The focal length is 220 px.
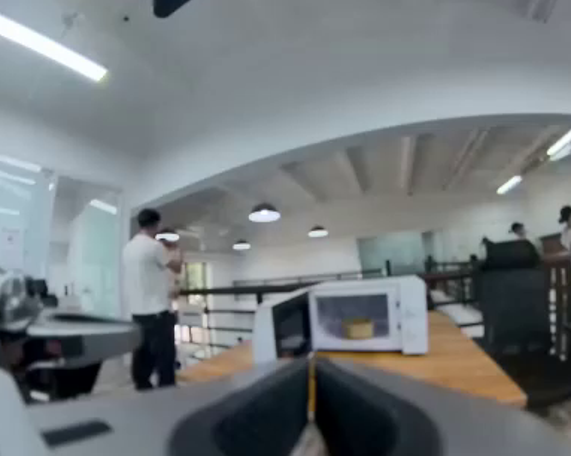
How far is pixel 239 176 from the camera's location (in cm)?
233.4

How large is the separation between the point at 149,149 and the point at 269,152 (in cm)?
216.5

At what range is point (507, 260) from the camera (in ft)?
3.063

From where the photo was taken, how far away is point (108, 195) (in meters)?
2.741

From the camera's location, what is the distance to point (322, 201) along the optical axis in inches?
229.43

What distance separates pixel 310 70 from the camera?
1990 mm

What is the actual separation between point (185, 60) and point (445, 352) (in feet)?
11.784

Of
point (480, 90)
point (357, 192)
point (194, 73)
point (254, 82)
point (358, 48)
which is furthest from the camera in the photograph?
point (357, 192)

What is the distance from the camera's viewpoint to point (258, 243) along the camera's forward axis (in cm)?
611.5

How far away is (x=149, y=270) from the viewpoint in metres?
1.796

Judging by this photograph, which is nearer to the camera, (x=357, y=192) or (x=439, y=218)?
(x=439, y=218)

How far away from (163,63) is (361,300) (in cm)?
337.4

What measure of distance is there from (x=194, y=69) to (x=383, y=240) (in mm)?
5133

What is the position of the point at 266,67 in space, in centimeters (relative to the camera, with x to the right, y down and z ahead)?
(-24.5, -177.8, 226.4)

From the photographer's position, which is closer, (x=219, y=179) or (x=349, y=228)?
(x=219, y=179)

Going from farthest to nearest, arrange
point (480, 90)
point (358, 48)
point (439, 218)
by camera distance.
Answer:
1. point (439, 218)
2. point (358, 48)
3. point (480, 90)

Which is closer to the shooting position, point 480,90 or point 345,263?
point 480,90

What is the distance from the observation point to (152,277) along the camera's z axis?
70.80 inches

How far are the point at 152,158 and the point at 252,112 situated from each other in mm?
1709

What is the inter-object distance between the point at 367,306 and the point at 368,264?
16.035 ft

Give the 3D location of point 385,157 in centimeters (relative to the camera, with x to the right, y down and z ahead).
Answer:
(199.1, -147.5, 423.6)

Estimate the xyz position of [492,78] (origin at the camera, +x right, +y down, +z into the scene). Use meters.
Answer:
(1.645, -1.305, 1.237)

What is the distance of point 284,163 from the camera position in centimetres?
211.1
